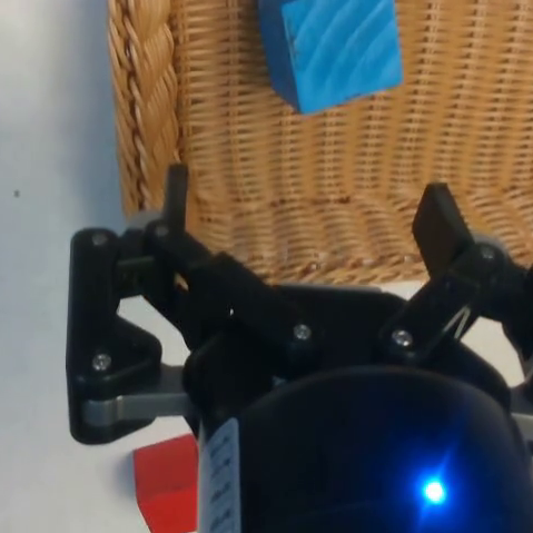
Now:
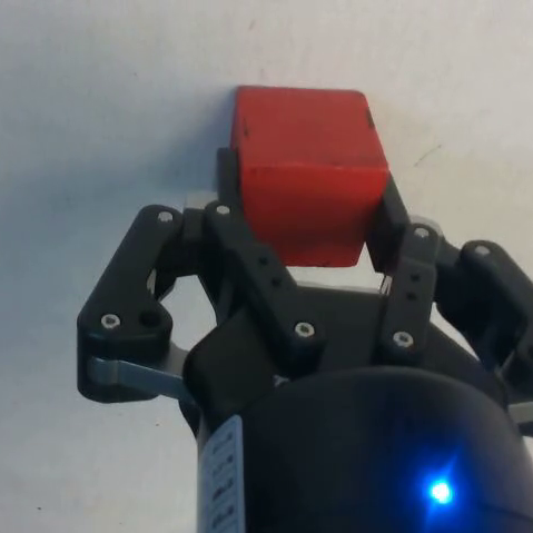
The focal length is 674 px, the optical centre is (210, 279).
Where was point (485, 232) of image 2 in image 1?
hidden
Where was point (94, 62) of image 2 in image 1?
[62, 452]
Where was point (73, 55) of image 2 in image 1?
[51, 452]
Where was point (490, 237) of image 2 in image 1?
hidden
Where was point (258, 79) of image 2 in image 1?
[145, 441]
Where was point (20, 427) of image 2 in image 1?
out of view
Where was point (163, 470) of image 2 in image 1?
out of view
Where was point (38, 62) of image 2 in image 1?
[34, 458]
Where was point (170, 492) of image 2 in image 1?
out of view
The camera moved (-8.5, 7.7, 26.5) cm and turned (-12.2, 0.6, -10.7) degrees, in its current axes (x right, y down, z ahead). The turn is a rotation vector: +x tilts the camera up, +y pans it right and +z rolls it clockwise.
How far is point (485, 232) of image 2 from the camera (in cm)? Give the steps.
Same point in image 1: hidden, so can't triangulate
Depth ≈ 32.2 cm
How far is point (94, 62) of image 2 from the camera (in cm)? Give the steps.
Same point in image 1: (62, 452)
Lens distortion: small
Without the rotation = (62, 452) rotated by (12.2, -0.6, 10.7) degrees = (43, 276)
Shift in y = 276 - 62 = 214 px
Pixels from centre = 276 - 279 = -3 px
Depth = (focal length · move down - pixels from centre · move ahead) / shift = (674 · 7.7 - (-3) · 26.5) / 214 = (5189.8 - (-79.5)) / 214 = 5269.3 / 214 = 24.6 cm
